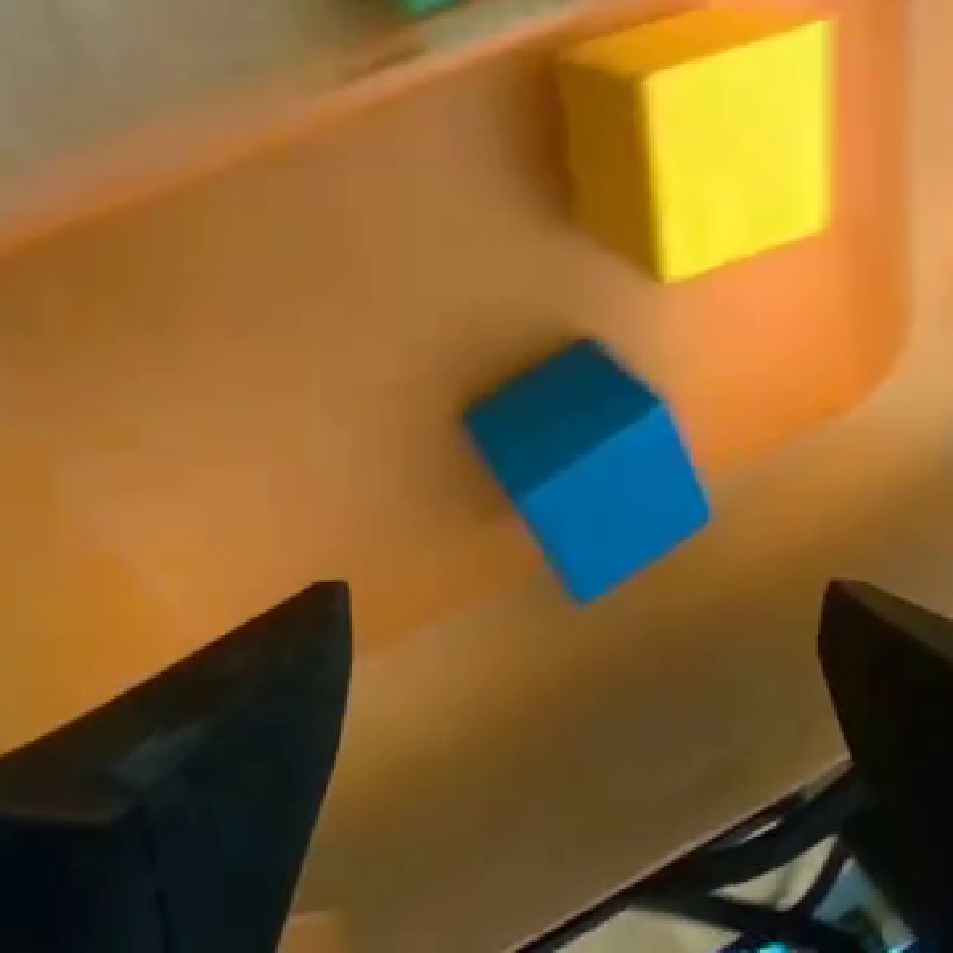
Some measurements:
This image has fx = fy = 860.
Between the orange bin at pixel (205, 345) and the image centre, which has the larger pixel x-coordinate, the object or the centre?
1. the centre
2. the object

1.

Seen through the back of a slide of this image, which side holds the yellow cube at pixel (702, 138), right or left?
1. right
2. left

2.

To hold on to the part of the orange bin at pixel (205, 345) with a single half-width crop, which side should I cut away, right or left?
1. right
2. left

1.

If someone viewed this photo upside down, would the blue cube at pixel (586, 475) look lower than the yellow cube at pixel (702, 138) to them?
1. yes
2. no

2.

